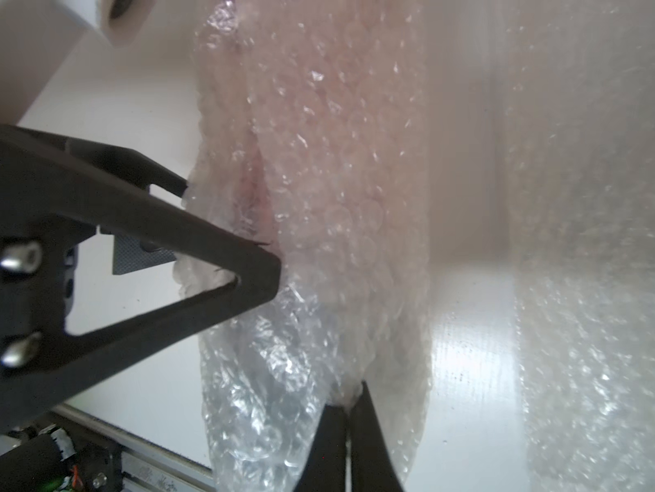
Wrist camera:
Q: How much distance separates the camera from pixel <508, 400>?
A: Maybe 163mm.
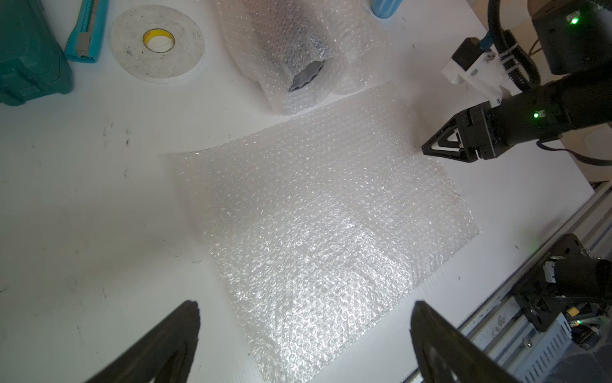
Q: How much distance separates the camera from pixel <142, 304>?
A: Maybe 242mm.
